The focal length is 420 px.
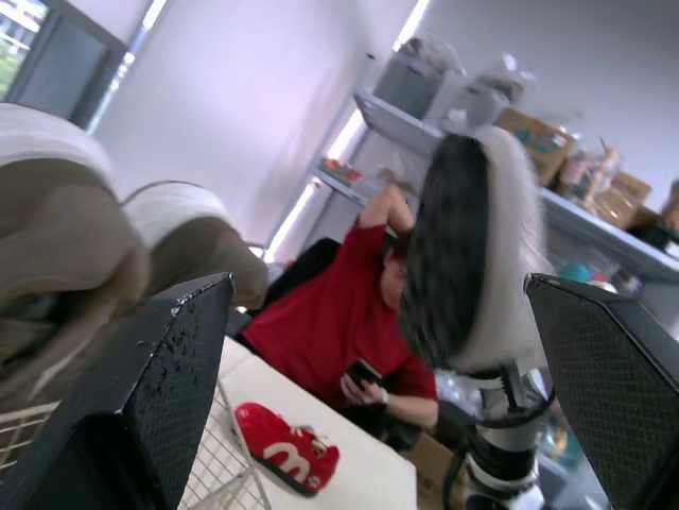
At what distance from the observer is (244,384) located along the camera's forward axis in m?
0.67

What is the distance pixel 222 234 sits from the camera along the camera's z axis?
28.2 centimetres

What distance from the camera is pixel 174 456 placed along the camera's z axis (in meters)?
0.07

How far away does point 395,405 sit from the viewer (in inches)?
45.53

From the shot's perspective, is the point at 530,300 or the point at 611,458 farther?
the point at 530,300

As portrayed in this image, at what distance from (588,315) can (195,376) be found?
0.245ft

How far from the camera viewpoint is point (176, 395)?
0.227 feet

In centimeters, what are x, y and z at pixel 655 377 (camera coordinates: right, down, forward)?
(4.7, 1.8, 6.2)

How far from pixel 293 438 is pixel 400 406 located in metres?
0.70

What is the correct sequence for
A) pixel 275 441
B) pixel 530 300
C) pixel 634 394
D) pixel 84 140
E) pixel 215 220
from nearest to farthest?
pixel 634 394 → pixel 530 300 → pixel 84 140 → pixel 215 220 → pixel 275 441

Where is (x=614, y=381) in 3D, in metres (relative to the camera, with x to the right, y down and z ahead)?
(0.047, 0.022, 0.071)

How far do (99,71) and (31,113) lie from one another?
922 mm

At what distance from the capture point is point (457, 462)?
0.41m

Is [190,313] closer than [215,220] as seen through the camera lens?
Yes

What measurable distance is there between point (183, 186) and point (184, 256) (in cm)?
5.4

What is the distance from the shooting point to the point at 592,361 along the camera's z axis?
3.04 inches

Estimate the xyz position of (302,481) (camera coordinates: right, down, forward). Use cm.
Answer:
(-4.7, 27.5, 50.3)

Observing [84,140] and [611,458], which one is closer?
[611,458]

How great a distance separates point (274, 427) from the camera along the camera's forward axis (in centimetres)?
52.7

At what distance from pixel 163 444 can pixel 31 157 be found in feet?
0.52

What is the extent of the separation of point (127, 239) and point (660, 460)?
0.624 feet

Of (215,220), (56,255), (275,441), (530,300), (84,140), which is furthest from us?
(275,441)

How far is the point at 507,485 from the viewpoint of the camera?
1.191 feet
